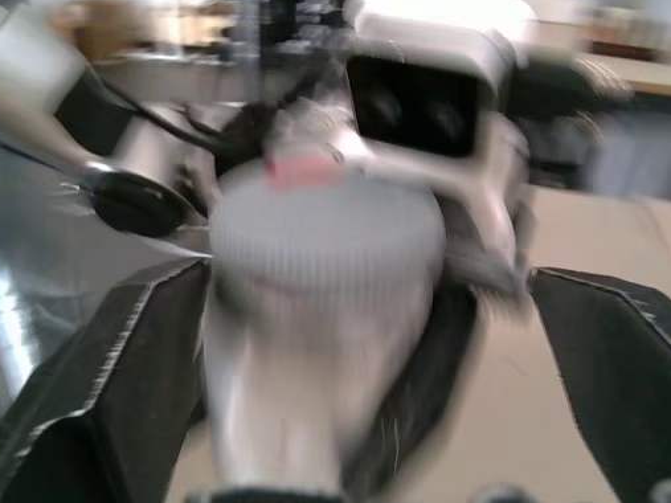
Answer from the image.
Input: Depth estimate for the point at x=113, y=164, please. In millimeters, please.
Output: 287mm from the camera.
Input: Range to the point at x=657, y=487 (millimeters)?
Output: The camera is 71mm from the point at x=657, y=487.
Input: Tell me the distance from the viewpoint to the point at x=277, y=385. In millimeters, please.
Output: About 102mm from the camera.
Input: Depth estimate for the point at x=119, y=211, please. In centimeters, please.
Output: Looks like 29.1cm.
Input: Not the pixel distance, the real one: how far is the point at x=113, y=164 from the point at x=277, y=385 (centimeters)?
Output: Roughly 22.9cm in a straight line.
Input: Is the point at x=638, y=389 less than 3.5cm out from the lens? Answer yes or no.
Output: no
